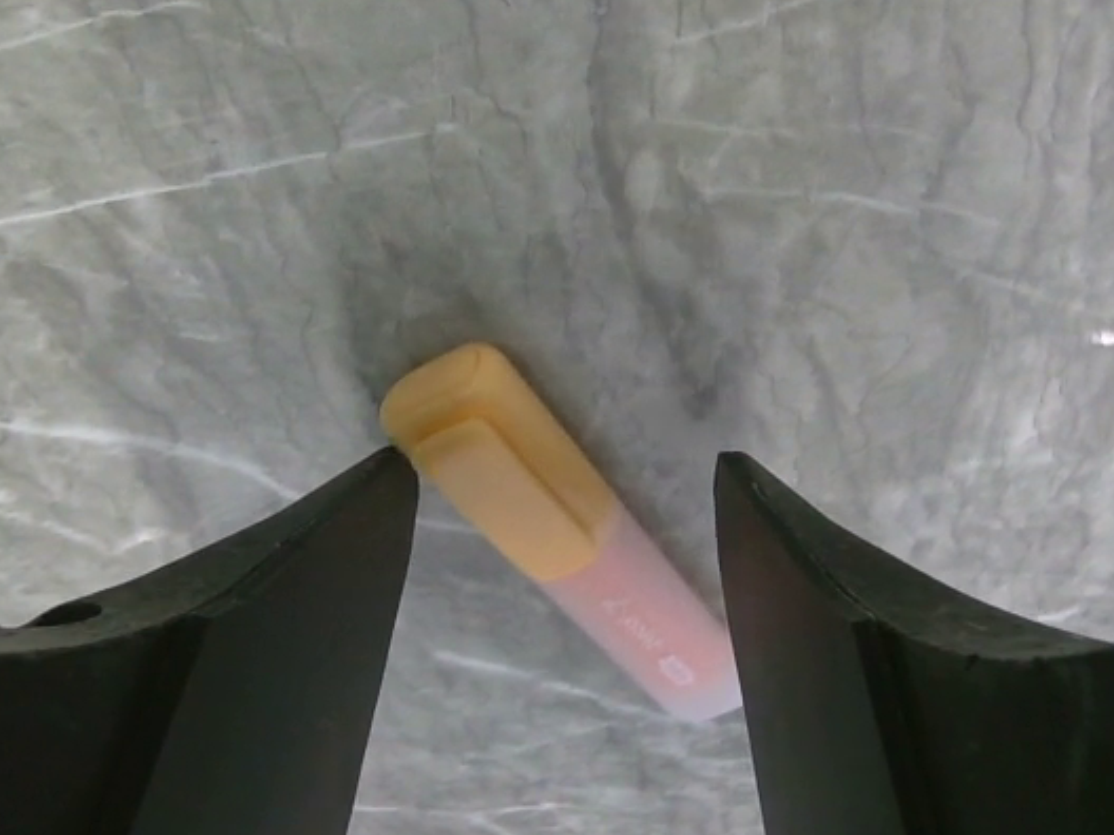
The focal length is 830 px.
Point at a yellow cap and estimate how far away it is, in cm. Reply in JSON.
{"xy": [463, 416], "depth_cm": 13.0}
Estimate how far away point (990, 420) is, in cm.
16.2
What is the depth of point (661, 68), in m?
0.114
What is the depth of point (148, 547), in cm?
16.2
